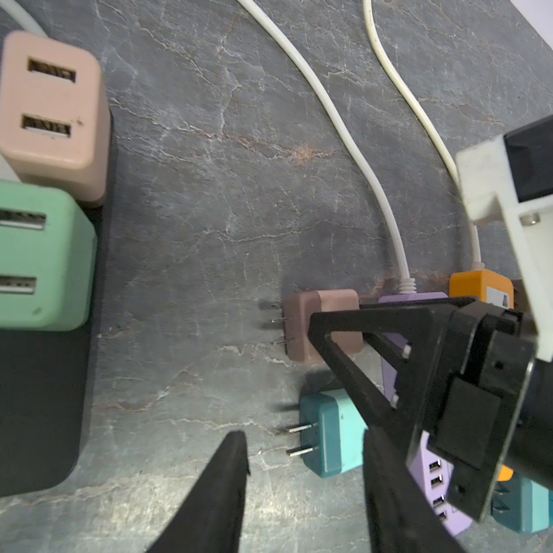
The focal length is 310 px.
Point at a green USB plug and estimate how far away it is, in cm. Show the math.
Pixel: (21, 275)
Edge pixels: (14, 329), (31, 185)
Apparent span = sqrt((31 - 14)^2 + (329 - 185)^2) = 145 px
Real span ≈ 4.0 cm
Distance = focal length * real span / apparent span = 310 * 4.0 / 145 = 8.6 cm
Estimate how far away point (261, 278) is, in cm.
20.7
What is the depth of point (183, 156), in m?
0.193
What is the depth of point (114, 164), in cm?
17.0
